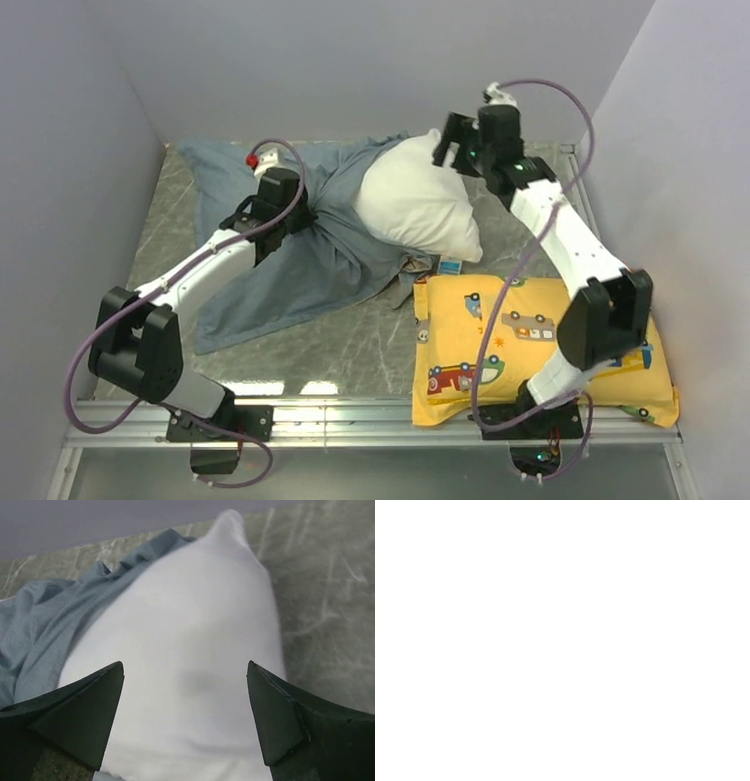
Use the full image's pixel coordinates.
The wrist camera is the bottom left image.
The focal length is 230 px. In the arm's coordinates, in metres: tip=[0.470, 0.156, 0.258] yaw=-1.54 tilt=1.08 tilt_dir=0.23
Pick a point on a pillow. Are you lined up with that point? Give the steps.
Pillow: at (193, 617)
Going straight down, the gripper lands at: (211, 671)
Gap right in the picture ~ -0.015 m
Gap up in the picture ~ 0.050 m
Picture right, in the arm's axes = (cos(yaw), sin(yaw)) = (cos(-1.54), sin(-1.54)) = (0.031, -1.000)
Picture up, in the arm's axes = (-sin(yaw), cos(yaw)) = (1.000, 0.031)
Move = gap right * picture right + gap up * picture up = -0.015 * (0.031, -1.000) + 0.050 * (1.000, 0.031) = (0.050, 0.017) m
New position = tip + move = (0.470, 0.156) + (0.050, 0.017) = (0.520, 0.173) m
Distance to move = sqrt(0.050**2 + 0.017**2) = 0.053 m
Lined up (within 0.02 m)? 0.053 >= 0.02, so no
